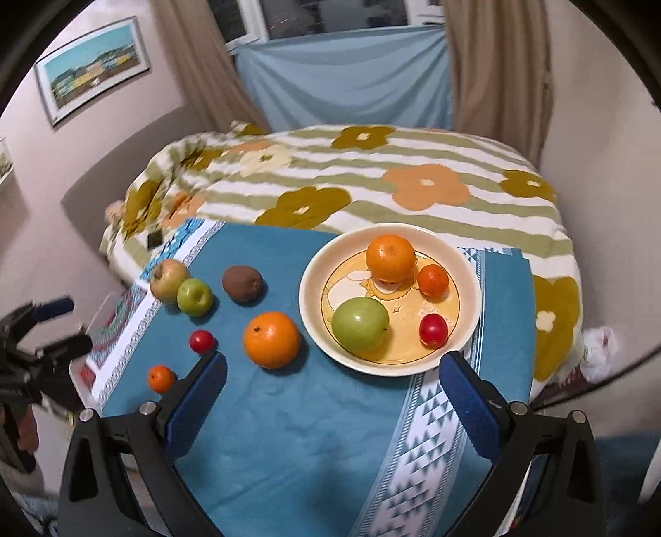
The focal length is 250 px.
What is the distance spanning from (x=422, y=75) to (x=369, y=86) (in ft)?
1.055

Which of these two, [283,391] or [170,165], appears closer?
[283,391]

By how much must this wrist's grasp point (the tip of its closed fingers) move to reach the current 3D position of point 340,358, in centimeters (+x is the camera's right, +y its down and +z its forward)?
(0.7, 3.3, 9.5)

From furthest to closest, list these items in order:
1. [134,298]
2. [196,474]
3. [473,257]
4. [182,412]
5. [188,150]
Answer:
[188,150] > [134,298] > [473,257] > [196,474] > [182,412]

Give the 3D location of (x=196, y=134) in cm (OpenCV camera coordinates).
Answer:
(-88.0, -97.3, 128.0)

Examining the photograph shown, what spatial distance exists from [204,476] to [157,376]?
134mm

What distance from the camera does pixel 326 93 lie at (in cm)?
122.4

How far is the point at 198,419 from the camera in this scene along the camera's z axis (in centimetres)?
7.5

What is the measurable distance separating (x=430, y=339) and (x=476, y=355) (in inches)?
2.48

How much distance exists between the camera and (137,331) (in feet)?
1.090

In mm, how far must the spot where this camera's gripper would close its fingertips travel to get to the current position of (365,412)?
132

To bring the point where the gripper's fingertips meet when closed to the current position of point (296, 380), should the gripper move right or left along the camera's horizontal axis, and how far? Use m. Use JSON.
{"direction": "left", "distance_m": 0.038}

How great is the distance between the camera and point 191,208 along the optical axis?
3.113 ft

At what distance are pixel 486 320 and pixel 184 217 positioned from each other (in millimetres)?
1088

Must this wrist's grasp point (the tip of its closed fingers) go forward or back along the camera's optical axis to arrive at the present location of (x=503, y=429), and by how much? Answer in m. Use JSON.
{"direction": "back", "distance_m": 0.075}

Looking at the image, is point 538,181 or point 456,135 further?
point 456,135

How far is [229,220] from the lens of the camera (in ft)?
2.690

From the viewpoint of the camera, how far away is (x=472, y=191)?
2.224 ft

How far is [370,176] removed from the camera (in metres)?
0.795

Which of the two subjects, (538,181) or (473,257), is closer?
(473,257)

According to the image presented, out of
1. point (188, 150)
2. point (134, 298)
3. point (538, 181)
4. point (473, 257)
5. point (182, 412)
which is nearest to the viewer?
point (182, 412)

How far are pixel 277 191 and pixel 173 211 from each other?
0.527 meters

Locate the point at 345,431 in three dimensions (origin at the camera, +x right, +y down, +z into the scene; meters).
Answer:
(0.014, 0.142, 0.212)

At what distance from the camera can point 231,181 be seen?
0.989 m

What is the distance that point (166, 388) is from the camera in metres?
0.248

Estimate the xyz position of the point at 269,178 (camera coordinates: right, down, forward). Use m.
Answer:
(-0.248, -0.416, 0.931)

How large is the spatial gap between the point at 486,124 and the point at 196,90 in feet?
6.012
